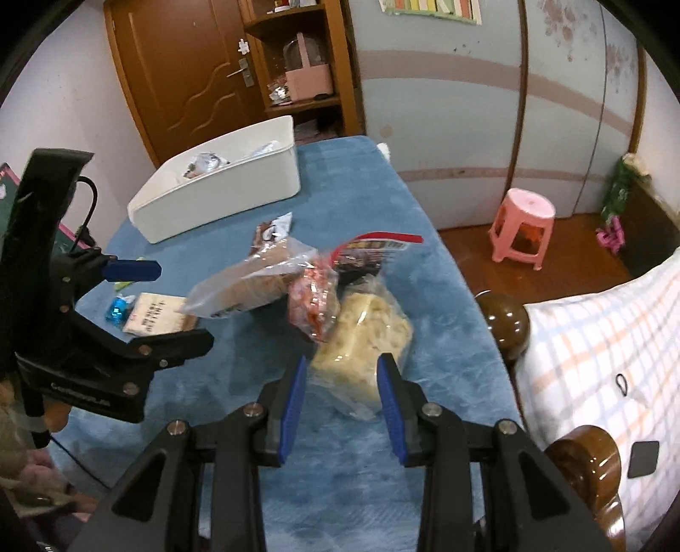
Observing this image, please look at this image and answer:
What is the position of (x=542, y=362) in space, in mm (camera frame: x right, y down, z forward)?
(295, 103, 286)

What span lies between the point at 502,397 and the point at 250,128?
607 millimetres

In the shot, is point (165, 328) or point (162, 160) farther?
point (162, 160)

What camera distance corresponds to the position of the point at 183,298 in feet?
0.85

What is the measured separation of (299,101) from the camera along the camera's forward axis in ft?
2.71

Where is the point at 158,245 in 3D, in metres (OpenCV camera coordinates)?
(-0.316, -0.081, 0.366)

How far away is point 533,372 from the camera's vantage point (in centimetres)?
28.6

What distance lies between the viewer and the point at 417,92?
712 millimetres

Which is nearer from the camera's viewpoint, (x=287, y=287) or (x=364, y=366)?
(x=364, y=366)

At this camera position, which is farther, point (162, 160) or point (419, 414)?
point (162, 160)

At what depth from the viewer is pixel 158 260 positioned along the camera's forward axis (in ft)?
1.11

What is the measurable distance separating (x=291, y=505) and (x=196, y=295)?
16.5 cm

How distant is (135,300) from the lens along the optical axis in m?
0.29

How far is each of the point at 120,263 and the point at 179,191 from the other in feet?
0.69

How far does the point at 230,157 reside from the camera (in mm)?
489

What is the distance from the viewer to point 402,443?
0.07 meters

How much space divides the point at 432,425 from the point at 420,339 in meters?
0.14

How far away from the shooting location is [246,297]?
0.571 ft

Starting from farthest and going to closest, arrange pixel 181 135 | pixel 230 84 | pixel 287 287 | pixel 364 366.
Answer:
pixel 181 135
pixel 230 84
pixel 287 287
pixel 364 366

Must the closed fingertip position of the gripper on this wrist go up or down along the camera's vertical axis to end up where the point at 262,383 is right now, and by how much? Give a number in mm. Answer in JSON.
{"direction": "down", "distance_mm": 39}

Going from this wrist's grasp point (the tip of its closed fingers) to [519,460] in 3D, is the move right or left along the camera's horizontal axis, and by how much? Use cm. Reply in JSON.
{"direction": "right", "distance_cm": 5.2}

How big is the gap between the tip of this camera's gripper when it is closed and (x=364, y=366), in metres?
0.02

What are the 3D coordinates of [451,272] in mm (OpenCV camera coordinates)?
(110, -20, 242)

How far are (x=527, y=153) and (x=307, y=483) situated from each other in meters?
1.46

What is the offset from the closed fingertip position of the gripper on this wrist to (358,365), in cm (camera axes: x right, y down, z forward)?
(0.9, 0.6, 1.6)

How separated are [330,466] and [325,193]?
0.34m

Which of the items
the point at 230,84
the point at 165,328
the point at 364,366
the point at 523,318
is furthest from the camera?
the point at 230,84
